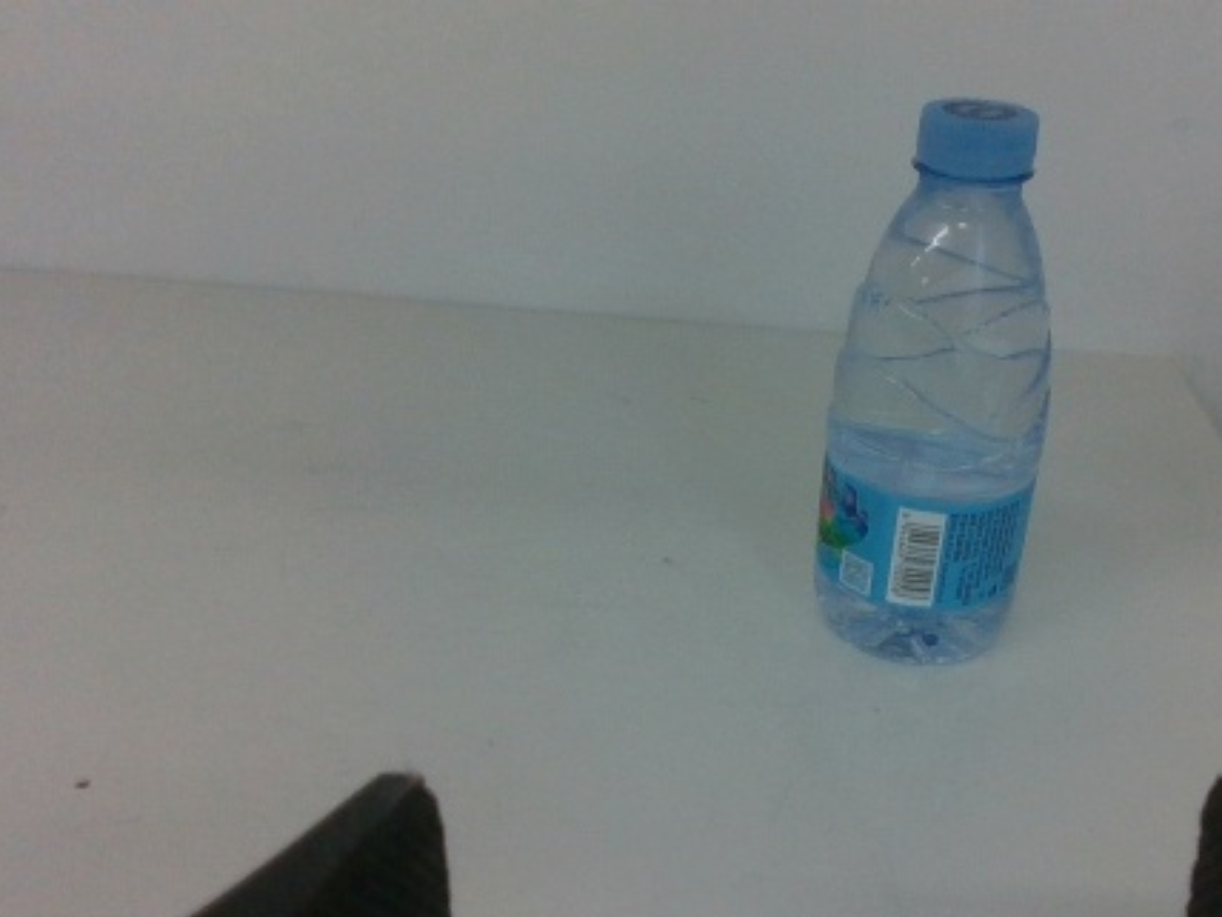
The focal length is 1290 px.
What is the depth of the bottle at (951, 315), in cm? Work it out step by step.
True size: about 17.0 cm
Edges: (902, 662), (982, 102)
Size in pixels = sqrt((982 - 902)^2 + (662 - 102)^2) = 566 px
Distance from the camera = focal length * true size / size in pixels = 1290 * 17.0 / 566 = 38.7 cm
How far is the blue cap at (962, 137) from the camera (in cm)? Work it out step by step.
True size: about 3.1 cm
Edges: (921, 132), (1034, 147)
Size in pixels = sqrt((1034 - 921)^2 + (147 - 132)^2) = 114 px
Distance from the camera = focal length * true size / size in pixels = 1290 * 3.1 / 114 = 35.1 cm
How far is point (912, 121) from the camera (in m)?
0.59
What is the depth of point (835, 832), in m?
0.35
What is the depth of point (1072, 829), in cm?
35.7
